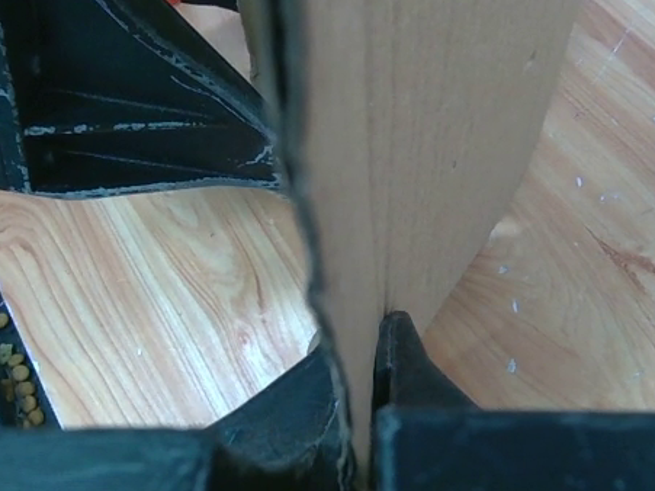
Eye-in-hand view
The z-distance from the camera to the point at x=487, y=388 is 20.8 centimeters.
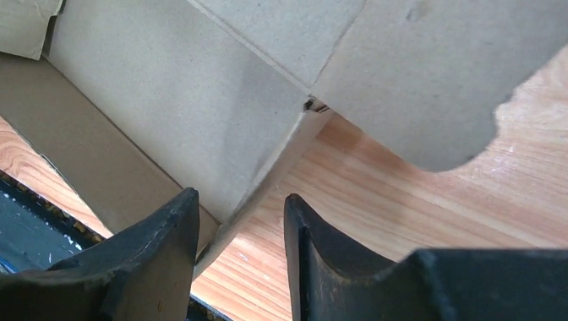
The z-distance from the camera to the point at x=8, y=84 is 18.8 centimeters.
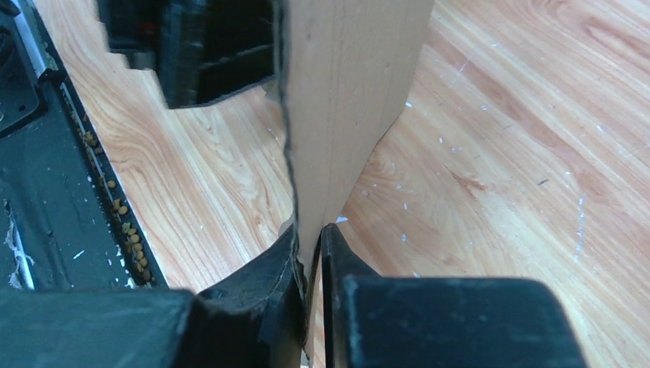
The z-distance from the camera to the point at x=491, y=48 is 26.7 centimeters.
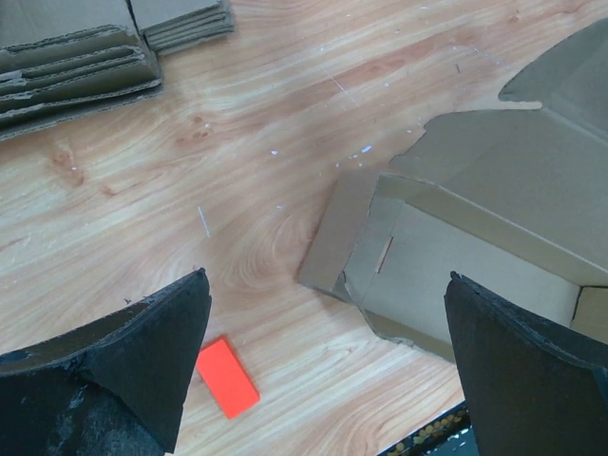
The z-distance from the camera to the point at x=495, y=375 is 10.1 centimeters.
